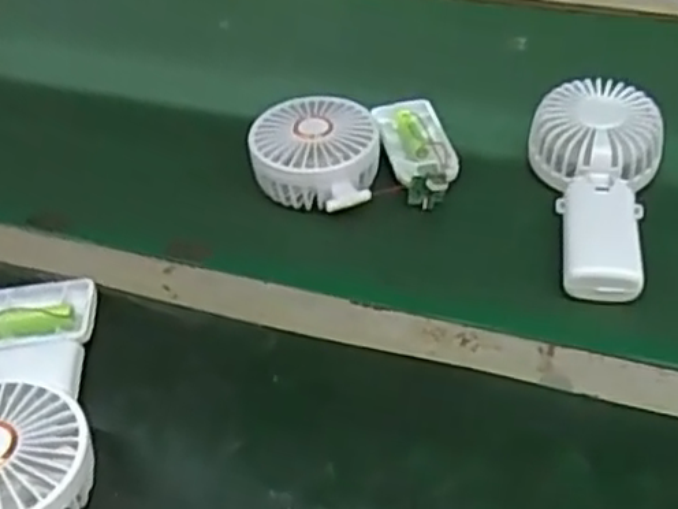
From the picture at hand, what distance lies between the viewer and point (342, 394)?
473 millimetres

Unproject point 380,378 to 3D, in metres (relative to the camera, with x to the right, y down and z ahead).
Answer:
(0.023, 0.067, 0.479)

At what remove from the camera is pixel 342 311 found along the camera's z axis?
20.50 inches

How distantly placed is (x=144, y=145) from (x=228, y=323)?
21.1cm

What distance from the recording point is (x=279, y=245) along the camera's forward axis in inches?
24.04

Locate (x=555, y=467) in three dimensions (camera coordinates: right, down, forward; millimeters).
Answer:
(107, 105, 432)

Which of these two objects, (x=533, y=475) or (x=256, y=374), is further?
(x=256, y=374)

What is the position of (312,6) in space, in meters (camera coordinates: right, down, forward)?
(-0.025, -0.229, 0.816)

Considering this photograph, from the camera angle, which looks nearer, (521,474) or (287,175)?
(521,474)

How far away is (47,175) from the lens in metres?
0.674

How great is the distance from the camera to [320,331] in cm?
51.0

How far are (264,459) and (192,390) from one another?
62 mm

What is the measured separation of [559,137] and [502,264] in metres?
0.095

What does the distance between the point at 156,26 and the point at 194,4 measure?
45 millimetres

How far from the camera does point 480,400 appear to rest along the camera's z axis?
0.462 m

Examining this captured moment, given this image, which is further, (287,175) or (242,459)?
(287,175)

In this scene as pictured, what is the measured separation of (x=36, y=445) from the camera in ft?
1.392

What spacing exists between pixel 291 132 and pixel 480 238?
14.9cm

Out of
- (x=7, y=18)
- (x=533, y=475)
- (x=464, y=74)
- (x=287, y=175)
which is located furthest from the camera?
(x=7, y=18)

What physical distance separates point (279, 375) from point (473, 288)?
18.1 cm

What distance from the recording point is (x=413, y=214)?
1.974 ft

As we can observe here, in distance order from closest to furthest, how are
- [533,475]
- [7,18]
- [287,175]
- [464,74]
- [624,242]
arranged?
[533,475] → [624,242] → [287,175] → [464,74] → [7,18]

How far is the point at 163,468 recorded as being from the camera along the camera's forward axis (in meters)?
0.451
